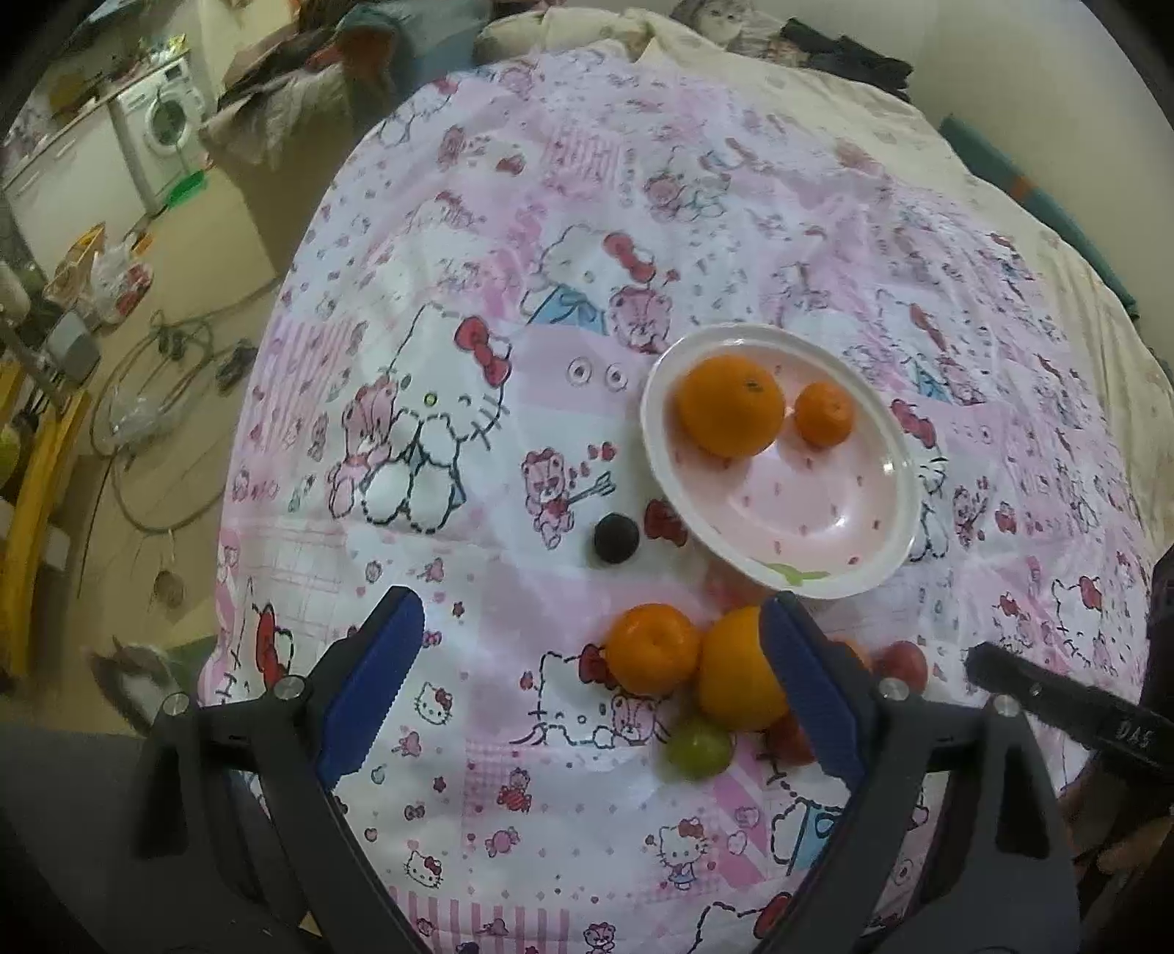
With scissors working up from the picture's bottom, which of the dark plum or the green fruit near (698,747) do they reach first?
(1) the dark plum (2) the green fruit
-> 2
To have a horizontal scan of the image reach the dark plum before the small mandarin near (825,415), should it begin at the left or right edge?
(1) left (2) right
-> 1
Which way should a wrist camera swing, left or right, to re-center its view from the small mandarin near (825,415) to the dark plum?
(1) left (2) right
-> 1
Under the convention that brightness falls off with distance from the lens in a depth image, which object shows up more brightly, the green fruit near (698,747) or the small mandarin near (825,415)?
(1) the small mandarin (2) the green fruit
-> 2
